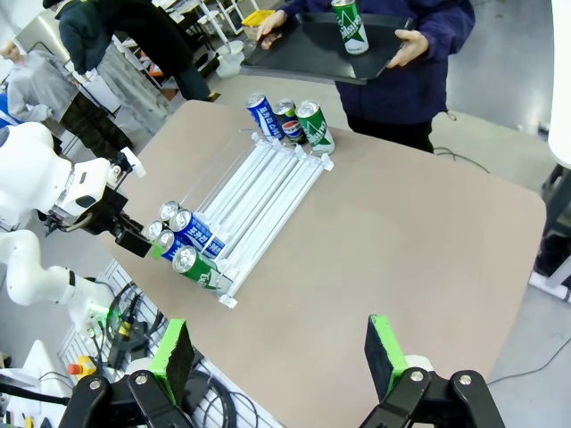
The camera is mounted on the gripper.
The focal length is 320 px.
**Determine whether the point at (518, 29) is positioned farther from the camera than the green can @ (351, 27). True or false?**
True.

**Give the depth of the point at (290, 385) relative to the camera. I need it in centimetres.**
Depth: 51.6 cm.

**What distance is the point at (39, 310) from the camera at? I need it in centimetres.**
Depth: 240.8 cm.

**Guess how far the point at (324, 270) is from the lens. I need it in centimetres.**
About 60.1 cm.

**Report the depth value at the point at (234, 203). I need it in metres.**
Depth: 0.763 m.

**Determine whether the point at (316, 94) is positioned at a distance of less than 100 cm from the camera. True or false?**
False.

